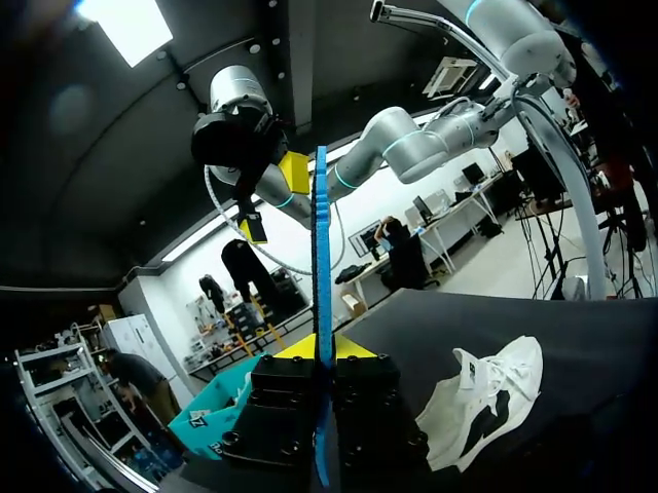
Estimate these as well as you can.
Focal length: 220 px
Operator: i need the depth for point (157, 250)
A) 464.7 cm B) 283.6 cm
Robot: B
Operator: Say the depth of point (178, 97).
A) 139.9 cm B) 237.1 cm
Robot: A
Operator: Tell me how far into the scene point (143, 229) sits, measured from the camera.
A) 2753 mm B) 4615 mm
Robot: A
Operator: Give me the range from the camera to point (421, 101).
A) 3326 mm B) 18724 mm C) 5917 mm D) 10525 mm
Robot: A
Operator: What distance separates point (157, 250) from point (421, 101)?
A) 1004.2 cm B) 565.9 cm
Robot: B
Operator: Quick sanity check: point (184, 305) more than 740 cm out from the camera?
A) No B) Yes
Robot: A
